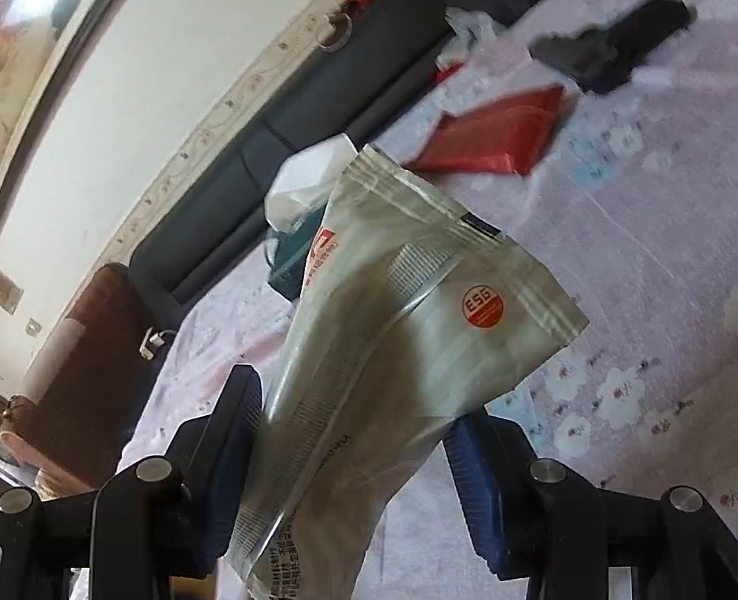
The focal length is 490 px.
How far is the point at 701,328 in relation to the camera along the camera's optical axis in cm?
16.2

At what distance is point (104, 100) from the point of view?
161.5 centimetres

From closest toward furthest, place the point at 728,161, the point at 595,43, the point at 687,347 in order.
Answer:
1. the point at 687,347
2. the point at 728,161
3. the point at 595,43

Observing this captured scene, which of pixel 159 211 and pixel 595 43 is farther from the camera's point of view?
pixel 159 211

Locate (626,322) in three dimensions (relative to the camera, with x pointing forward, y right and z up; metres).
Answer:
(0.195, 0.116, -0.012)

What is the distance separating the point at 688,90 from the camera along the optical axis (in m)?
0.234

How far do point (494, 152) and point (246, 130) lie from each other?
139.8 cm

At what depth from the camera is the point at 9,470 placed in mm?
2752

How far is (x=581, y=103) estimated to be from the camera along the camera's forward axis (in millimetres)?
321

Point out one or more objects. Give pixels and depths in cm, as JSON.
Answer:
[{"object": "crumpled silvery plastic pouch", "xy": [402, 338], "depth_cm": 9.7}]

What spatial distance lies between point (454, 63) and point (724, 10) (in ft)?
3.240

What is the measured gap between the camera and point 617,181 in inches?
9.81

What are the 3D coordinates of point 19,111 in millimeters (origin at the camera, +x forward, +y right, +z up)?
(1618, -1565, 808)

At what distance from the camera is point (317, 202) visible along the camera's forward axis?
1.421 feet

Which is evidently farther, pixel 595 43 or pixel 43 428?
pixel 43 428

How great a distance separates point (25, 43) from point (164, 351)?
1.458 metres

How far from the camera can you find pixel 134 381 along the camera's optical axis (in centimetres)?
186.4

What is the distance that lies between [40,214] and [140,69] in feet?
3.252
